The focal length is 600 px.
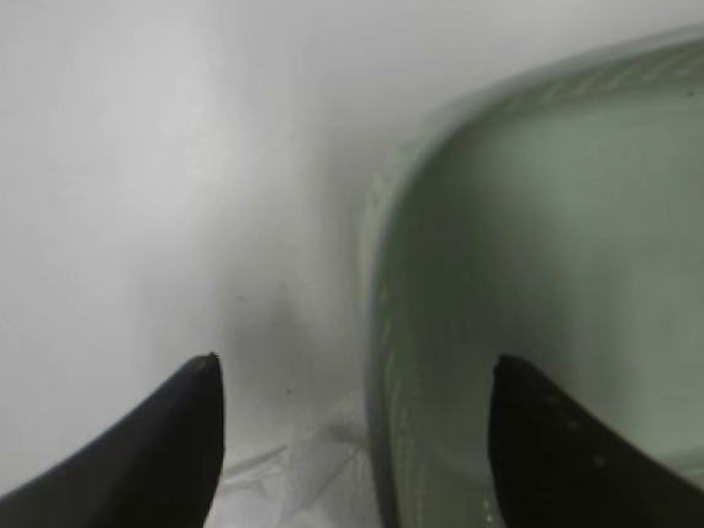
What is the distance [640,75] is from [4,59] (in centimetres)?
18.4

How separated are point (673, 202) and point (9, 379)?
8.33 inches

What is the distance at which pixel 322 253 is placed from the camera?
0.617 feet

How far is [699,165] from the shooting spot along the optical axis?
187mm

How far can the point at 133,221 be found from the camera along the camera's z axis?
0.18 metres

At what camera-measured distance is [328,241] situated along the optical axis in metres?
0.19

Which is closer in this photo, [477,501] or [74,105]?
[74,105]

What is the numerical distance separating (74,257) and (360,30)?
108mm

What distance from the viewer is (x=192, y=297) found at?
18.7 cm

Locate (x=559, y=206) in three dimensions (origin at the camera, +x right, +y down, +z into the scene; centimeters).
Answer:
(6.4, -1.8, 18.7)

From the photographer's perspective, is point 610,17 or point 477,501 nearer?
point 610,17

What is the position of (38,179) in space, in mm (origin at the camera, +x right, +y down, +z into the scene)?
(-91, -25, 176)

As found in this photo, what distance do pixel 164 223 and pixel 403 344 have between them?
0.272ft

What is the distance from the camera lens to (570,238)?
18.9cm

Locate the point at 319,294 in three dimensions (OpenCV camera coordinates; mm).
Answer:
(-10, 10, 191)

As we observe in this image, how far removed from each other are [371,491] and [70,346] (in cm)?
10.5

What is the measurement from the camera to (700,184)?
0.619 ft

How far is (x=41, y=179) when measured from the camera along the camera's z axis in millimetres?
176

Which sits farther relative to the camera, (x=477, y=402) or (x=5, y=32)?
(x=477, y=402)

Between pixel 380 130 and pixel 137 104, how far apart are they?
7.1 centimetres

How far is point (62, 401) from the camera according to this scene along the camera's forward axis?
0.19 metres
